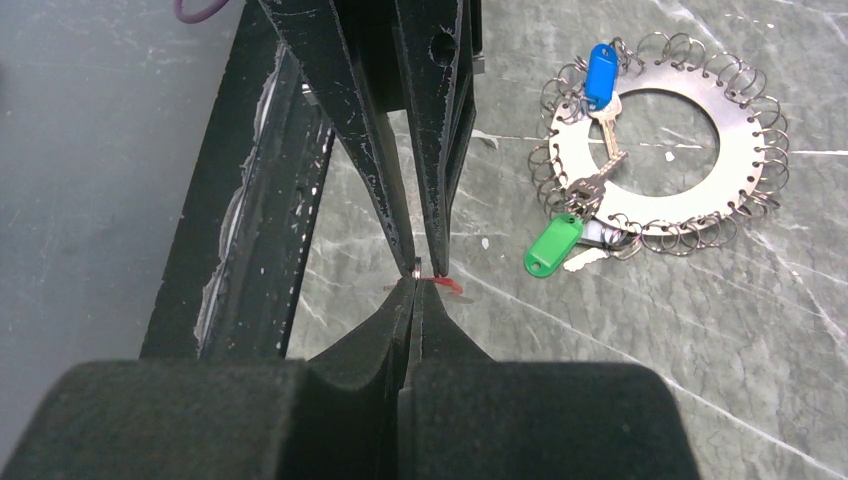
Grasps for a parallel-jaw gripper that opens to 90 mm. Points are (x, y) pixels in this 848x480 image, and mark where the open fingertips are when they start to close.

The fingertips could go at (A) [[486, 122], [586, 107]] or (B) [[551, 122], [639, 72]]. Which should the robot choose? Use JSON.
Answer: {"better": "B", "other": "finger_hits_object"}

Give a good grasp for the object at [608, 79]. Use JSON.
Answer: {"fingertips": [[567, 83], [636, 104]]}

